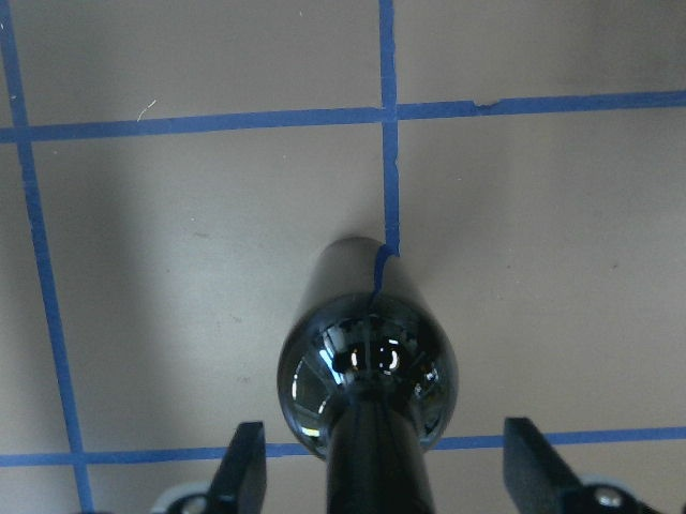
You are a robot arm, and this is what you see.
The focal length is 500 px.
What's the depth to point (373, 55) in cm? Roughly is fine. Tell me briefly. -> Roughly 31cm.
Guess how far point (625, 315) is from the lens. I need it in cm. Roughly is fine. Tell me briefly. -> Roughly 34cm.
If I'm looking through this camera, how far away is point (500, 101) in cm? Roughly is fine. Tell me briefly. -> 32cm or so.
